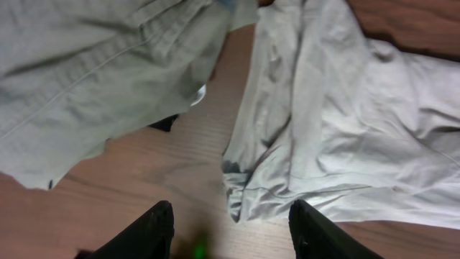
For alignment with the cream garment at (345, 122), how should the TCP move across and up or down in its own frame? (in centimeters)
Right: 13.9 cm, then down: 4.5 cm
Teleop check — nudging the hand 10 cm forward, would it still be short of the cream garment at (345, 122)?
Yep
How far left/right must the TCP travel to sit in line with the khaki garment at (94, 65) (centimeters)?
Left: 9.4 cm
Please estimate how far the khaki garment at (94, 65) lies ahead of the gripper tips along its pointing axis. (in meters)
0.092 m
